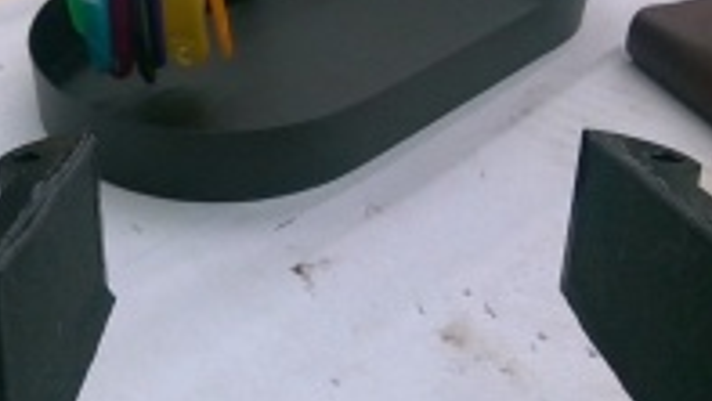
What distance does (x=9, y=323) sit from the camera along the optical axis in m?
0.072

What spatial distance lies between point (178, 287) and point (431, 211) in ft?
0.303

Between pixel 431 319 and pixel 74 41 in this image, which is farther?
pixel 74 41

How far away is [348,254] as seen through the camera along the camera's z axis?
0.256 m

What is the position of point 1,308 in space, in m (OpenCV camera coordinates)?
(-0.033, 0.010, 0.071)

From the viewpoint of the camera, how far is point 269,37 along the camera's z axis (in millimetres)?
367

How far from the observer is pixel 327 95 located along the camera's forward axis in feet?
1.086

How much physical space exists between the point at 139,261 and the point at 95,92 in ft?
0.343

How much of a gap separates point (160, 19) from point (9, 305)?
0.228 m

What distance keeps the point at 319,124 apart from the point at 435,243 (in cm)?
5.5

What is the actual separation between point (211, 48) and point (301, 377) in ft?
0.618

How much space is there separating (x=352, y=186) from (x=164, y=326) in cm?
9.0

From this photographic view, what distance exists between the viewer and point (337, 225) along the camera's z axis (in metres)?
0.267

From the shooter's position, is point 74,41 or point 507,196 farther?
point 74,41

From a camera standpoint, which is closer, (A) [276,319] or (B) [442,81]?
(A) [276,319]

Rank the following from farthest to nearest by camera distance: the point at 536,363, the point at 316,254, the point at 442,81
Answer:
1. the point at 442,81
2. the point at 316,254
3. the point at 536,363

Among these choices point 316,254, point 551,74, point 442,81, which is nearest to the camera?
point 316,254

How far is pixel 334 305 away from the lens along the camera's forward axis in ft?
0.784

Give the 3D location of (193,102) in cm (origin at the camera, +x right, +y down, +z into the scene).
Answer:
(-6.7, -4.0, 31.7)

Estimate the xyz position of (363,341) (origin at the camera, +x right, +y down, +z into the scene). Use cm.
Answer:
(0.1, 4.0, 22.9)

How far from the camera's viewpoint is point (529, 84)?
1.149 ft

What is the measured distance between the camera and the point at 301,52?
1.178ft

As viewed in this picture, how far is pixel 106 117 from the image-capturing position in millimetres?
252
